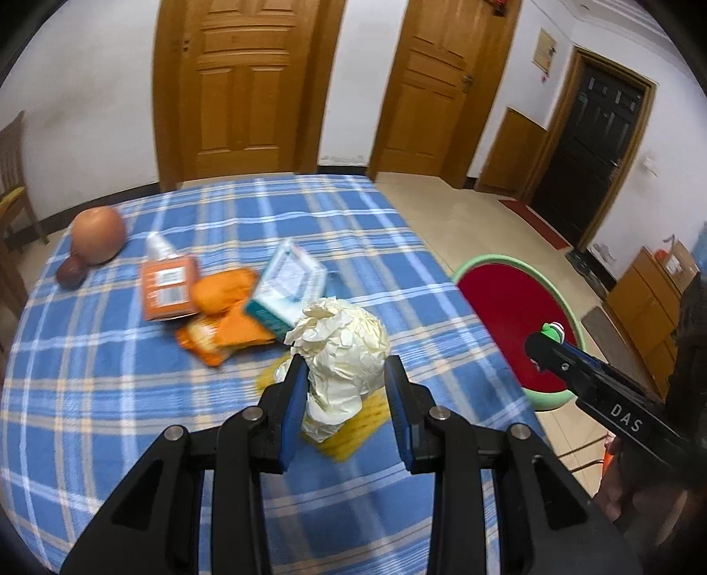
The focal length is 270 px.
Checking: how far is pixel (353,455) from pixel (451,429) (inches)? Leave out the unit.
4.5
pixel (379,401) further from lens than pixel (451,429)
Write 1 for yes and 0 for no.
1
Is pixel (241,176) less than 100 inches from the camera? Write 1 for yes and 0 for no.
1
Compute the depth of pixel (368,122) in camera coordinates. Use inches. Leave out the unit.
56.3
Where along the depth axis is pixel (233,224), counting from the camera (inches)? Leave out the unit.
11.8
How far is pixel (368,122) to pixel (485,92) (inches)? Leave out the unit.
41.8
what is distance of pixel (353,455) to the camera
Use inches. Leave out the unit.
6.2
